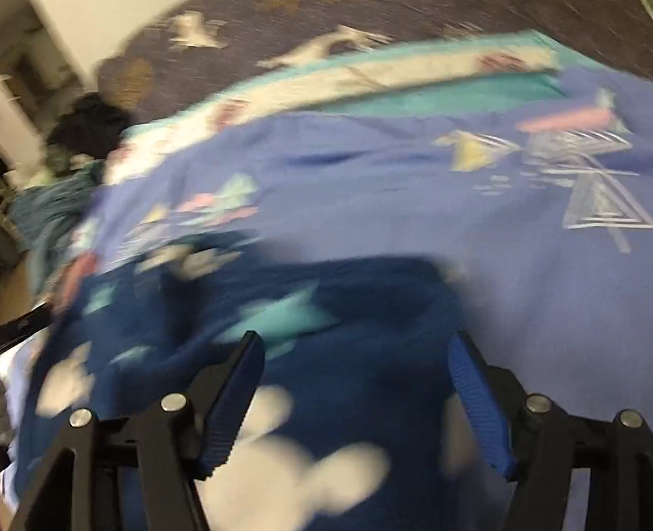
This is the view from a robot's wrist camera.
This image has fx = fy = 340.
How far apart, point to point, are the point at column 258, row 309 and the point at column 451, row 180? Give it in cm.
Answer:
19.0 cm.
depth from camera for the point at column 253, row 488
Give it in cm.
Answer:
13.0 cm.
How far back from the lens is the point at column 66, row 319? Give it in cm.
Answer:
30.2 cm.
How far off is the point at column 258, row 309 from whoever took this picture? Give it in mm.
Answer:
202 mm.
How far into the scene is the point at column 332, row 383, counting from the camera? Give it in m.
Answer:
0.155 m.
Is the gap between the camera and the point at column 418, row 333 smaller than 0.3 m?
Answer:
Yes.
